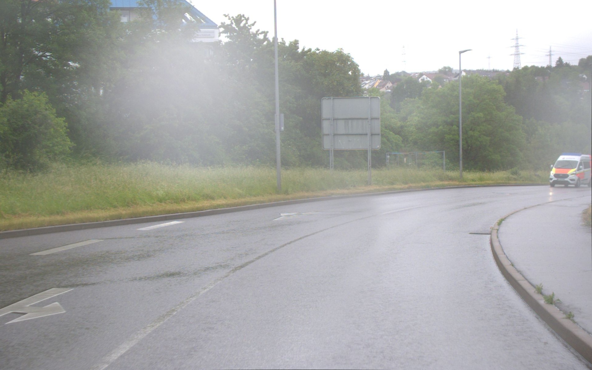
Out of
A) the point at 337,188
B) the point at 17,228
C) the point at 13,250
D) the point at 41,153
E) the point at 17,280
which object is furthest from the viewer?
the point at 337,188

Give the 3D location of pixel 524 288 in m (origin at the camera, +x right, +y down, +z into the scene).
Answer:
(2.88, 1.33, 13.18)

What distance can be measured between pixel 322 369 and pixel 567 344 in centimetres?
241

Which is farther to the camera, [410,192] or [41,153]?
[410,192]

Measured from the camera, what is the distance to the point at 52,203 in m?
23.4

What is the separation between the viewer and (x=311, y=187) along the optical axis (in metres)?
41.9

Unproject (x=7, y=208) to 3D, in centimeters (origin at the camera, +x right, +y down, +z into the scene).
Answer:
(-577, 54, 2130)

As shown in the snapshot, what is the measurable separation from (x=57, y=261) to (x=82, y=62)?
3467 centimetres

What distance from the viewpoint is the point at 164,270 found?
15.0 m

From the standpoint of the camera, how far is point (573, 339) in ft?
30.4

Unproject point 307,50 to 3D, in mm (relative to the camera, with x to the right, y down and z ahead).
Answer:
(981, -9633, 78024)

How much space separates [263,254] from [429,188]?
37955 millimetres

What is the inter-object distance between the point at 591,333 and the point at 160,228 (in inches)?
581

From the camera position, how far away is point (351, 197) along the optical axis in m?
42.2

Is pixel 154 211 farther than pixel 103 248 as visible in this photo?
Yes

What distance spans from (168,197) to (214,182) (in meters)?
8.50

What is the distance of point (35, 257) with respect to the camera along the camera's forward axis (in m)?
16.1

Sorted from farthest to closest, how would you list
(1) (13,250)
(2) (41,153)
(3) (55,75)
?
(3) (55,75) → (2) (41,153) → (1) (13,250)

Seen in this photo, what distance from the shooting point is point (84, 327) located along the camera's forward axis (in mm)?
9867

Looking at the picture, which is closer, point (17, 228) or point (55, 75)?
point (17, 228)

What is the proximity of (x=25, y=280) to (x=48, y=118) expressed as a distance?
79.1ft

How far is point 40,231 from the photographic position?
20.2 metres

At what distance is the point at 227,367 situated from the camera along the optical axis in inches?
313
